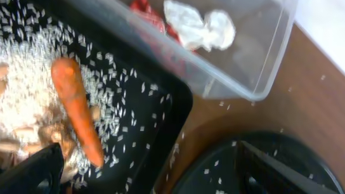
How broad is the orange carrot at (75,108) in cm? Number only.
2.4
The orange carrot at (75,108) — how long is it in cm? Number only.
12.1
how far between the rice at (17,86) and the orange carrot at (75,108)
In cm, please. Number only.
7.2
